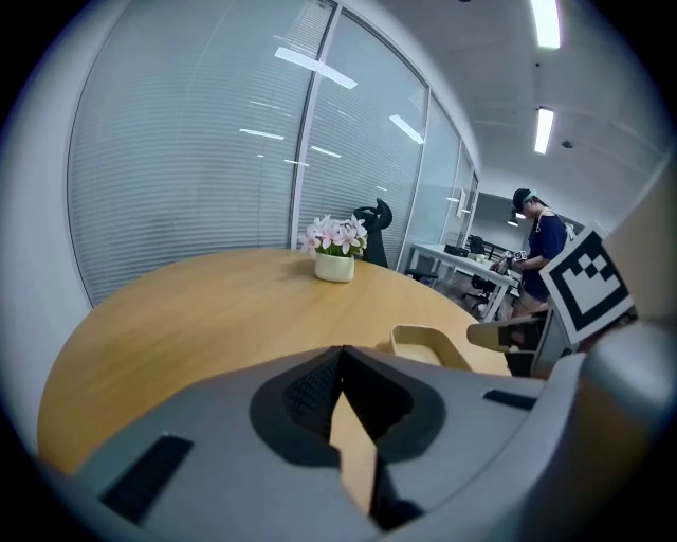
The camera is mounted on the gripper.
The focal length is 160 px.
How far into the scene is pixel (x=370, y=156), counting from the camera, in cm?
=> 84.7
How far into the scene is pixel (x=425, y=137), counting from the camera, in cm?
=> 106.4
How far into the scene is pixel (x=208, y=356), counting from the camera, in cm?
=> 17.4
